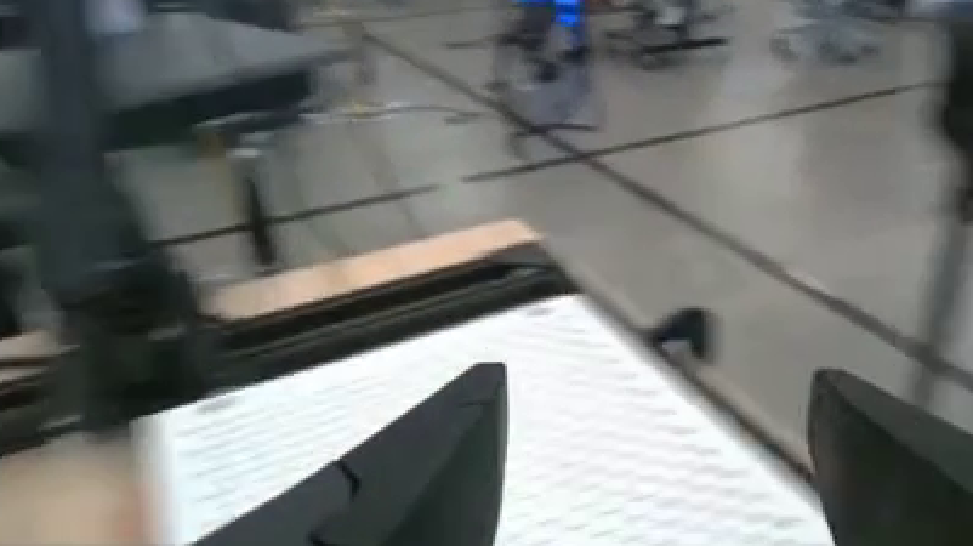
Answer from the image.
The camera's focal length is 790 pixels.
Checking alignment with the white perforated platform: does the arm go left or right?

Horizontally, the white perforated platform is offset from the gripper to the right.

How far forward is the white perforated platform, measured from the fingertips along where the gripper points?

In the gripper's forward direction, the gap from the tips to the white perforated platform measures 6.1 inches.

